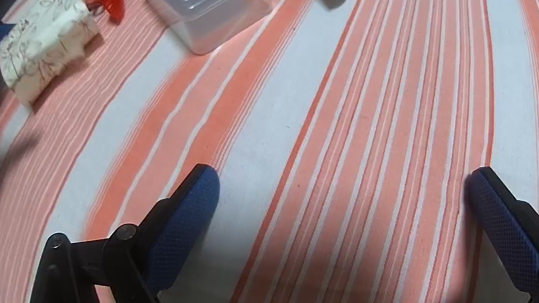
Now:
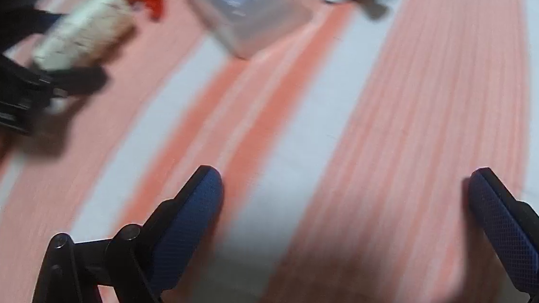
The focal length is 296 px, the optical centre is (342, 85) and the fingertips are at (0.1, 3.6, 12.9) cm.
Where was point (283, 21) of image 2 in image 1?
[238, 15]
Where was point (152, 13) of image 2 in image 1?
[111, 15]
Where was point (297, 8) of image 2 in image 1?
[253, 1]
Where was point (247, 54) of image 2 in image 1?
[203, 49]
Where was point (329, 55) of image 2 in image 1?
[285, 45]
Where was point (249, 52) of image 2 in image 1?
[205, 47]
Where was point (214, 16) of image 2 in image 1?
[169, 14]
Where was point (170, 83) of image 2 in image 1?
[128, 83]
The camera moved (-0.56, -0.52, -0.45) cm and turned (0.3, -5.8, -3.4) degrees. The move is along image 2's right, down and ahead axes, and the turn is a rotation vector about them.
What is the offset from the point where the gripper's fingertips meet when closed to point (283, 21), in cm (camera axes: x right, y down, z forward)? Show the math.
Same point in image 1: (238, 15)
Lens distortion: small
With the camera's turn undone = (238, 15) rotated by (-0.3, 5.8, 3.4) degrees = (275, 14)
Disparity in x = 275 − 283 = -8 px, too small to triangulate
Depth ≈ 16.3 cm
Right of the camera ≈ -3.4 cm
Down from the camera ≈ -3.6 cm
Offset = (right, down, depth) − fingertips = (-3.4, -3.6, 16.3) − (0.1, 3.6, 12.9) = (-3.5, -7.2, 3.4) cm
Would closing now pinch that exact spot? no
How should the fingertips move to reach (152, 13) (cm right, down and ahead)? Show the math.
Same point in image 1: (111, 15)
Lens distortion: too large to triangulate
Depth ≈ 18.4 cm
Right of the camera ≈ -14.3 cm
Down from the camera ≈ -5.4 cm
Offset = (right, down, depth) − fingertips = (-14.3, -5.4, 18.4) − (0.1, 3.6, 12.9) = (-14.4, -9.0, 5.5) cm
Would closing now pinch that exact spot? no
